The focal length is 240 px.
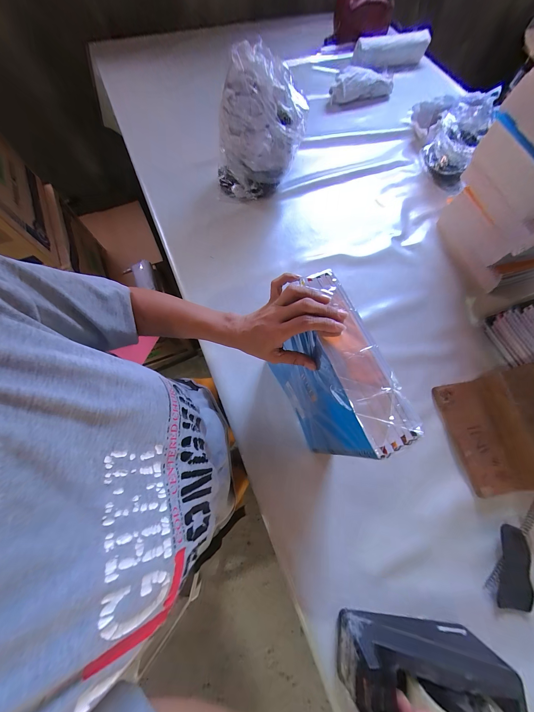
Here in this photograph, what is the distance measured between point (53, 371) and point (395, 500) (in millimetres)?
522

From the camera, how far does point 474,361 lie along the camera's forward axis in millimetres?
518

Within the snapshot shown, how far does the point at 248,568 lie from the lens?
100.1 centimetres

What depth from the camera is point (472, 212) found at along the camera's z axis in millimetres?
563

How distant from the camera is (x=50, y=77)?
0.974 meters

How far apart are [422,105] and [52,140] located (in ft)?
5.050

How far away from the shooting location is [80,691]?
141 mm

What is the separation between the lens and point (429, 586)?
1.264 feet

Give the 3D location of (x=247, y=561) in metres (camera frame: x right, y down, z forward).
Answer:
(-0.083, 0.871, 1.009)

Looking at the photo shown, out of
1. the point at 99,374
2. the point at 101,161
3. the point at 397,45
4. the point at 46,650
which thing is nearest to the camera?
the point at 46,650

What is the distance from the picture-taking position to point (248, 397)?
0.498 meters

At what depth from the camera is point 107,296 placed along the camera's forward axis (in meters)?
0.294

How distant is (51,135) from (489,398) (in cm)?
190.7

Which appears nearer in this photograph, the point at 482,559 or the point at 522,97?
the point at 482,559

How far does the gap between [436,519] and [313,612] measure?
251mm

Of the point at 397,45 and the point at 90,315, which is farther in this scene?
the point at 397,45

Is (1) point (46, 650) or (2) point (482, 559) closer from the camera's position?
(1) point (46, 650)

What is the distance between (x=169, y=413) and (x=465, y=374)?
58.4 centimetres

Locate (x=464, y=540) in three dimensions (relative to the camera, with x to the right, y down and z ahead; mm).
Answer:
(331, 310, 400)

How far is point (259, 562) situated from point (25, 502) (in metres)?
1.169

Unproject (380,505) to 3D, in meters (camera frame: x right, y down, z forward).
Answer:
(0.203, 0.268, 0.427)

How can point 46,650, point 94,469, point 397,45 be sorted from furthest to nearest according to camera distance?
point 397,45 > point 94,469 > point 46,650

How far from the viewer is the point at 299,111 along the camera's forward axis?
1.637 feet
